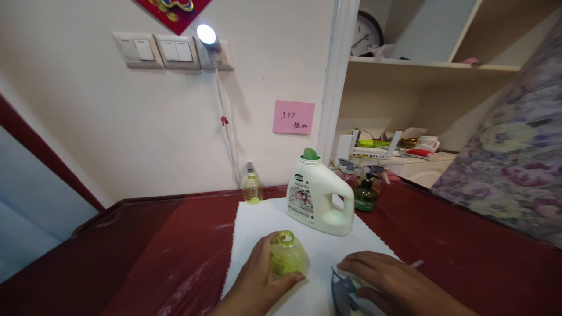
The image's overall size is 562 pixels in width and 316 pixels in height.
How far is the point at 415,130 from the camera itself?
921 mm

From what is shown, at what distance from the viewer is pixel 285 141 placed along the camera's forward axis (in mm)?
524

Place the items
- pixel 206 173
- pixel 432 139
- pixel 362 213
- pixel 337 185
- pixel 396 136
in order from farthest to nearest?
pixel 432 139 > pixel 396 136 > pixel 206 173 > pixel 362 213 > pixel 337 185

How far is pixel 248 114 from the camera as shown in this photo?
0.452 m

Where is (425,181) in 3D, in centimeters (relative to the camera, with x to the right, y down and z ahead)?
(92.8, 19.2, 86.0)

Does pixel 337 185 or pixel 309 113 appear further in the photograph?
pixel 309 113

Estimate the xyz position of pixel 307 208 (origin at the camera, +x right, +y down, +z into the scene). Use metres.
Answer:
(0.084, 0.182, 0.371)

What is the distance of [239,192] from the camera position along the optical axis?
575 mm

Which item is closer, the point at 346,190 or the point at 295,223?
the point at 346,190

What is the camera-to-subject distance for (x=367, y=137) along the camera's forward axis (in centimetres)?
92.8

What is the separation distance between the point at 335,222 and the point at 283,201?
0.642 ft

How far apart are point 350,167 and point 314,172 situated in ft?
0.816

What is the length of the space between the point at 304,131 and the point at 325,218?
370mm

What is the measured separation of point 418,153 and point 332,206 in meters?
0.777

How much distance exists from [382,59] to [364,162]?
52.4 centimetres

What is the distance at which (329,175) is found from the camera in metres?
0.324

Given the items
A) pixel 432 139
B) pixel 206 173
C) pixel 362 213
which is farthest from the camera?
pixel 432 139

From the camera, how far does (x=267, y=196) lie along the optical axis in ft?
1.779

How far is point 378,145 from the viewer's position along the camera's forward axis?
0.850 metres

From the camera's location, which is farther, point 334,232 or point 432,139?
point 432,139

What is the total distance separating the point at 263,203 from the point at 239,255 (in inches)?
7.87

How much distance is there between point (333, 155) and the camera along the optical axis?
25.81 inches

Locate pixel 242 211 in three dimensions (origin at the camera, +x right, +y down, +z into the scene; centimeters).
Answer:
(-11.6, 23.8, 46.4)
